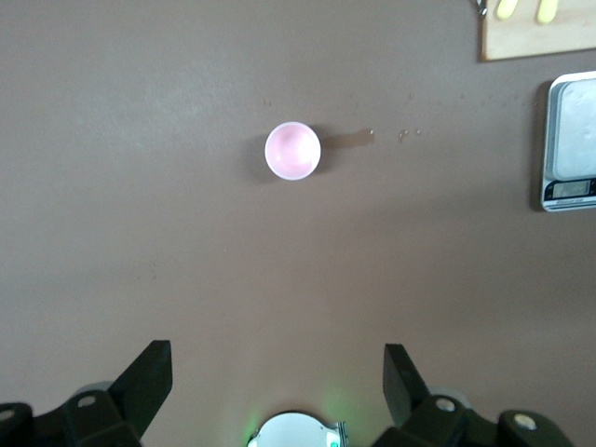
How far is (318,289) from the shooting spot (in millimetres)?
641

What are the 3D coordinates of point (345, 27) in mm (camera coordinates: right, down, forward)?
(65, -293, 525)

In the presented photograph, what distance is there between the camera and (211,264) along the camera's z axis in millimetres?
630

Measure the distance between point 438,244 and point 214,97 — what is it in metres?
0.438

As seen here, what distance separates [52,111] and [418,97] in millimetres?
571

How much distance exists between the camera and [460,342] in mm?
668

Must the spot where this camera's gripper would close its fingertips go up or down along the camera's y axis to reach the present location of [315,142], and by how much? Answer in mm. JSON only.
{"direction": "up", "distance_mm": 187}

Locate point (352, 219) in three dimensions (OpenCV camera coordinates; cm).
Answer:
(8.6, -1.4, 60.5)

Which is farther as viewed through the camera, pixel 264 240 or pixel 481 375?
pixel 481 375

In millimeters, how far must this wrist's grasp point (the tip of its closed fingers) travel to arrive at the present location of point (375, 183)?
464

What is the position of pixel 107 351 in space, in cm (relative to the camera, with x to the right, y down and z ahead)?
(-36.9, 23.7, 68.4)

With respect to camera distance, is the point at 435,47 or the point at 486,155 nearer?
the point at 435,47

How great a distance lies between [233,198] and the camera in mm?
598

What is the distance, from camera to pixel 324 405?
2.334 ft

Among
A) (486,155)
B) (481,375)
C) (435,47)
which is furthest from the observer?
(481,375)

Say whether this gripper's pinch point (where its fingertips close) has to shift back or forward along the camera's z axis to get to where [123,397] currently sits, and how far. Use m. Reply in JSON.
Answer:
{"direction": "back", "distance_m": 0.051}

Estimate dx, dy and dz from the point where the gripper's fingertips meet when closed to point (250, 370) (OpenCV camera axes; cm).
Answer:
(-8.7, 21.1, 52.6)

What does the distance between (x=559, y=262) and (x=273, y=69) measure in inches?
22.84

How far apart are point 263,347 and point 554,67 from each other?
2.175 feet

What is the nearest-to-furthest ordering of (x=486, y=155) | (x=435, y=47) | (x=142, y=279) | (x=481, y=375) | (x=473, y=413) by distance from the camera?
(x=473, y=413), (x=435, y=47), (x=486, y=155), (x=142, y=279), (x=481, y=375)

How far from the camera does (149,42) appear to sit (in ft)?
1.750

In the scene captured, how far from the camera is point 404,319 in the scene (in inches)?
25.83

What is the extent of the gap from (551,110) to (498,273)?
0.898 ft

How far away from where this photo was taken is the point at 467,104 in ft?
1.813

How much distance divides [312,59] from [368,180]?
0.204m

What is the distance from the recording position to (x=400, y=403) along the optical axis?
12.4 centimetres

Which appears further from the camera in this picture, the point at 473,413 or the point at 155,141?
the point at 155,141
